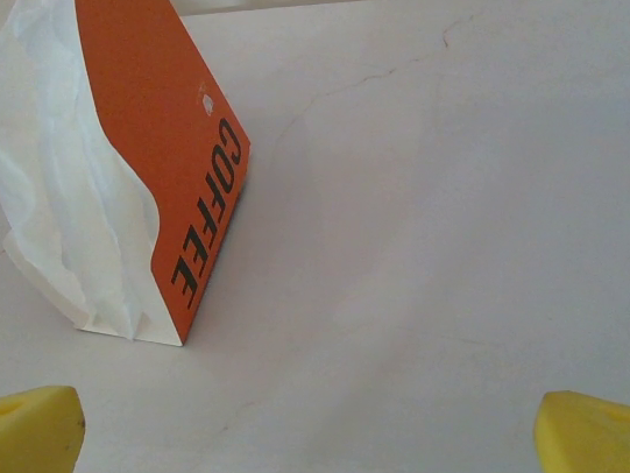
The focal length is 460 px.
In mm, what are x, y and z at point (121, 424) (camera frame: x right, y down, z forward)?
(-75, 73, 173)

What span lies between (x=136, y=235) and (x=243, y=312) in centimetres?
6.0

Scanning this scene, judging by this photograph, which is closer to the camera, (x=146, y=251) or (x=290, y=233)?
(x=146, y=251)

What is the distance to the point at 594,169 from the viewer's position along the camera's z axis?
0.759 feet

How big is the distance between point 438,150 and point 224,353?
15.7 cm

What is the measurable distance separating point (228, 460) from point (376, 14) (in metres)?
0.340

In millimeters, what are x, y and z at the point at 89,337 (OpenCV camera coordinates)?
(-102, 45, 201)

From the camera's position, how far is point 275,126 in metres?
0.288

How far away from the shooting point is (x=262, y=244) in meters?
0.225

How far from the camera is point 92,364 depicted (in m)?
0.192

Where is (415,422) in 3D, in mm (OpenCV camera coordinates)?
(36, 66, 162)

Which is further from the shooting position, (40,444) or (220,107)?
(220,107)

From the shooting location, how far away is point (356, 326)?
18.9 centimetres

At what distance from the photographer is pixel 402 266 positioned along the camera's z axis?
8.13 inches

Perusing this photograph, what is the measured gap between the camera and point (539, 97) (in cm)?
27.5

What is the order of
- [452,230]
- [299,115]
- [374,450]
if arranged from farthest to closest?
1. [299,115]
2. [452,230]
3. [374,450]

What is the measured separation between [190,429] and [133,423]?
24 millimetres

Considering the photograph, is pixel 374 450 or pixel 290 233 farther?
pixel 290 233

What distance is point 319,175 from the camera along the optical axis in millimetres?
253

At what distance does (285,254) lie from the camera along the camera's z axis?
219 millimetres

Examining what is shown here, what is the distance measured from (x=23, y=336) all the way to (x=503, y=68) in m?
0.314

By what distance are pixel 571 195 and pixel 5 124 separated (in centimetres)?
24.1

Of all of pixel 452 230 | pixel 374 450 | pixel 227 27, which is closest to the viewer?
pixel 374 450
